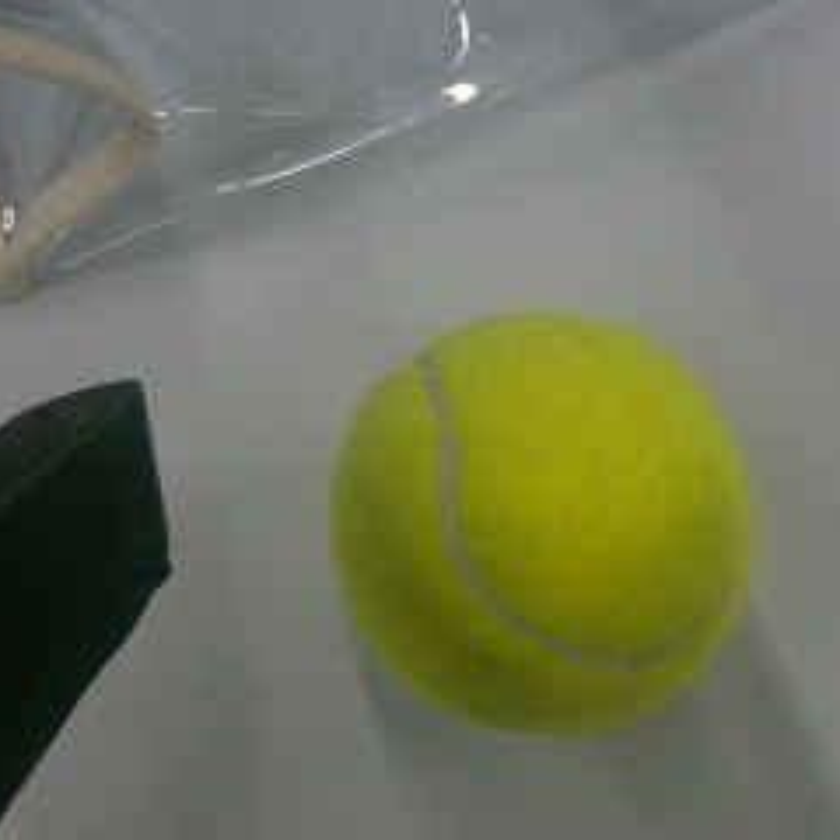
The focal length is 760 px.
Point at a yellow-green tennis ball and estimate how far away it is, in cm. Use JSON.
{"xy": [547, 526], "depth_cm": 9.4}
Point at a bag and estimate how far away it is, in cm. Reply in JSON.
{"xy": [131, 113], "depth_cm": 14.9}
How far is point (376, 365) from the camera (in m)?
0.172
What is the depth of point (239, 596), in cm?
15.7
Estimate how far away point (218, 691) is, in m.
0.151
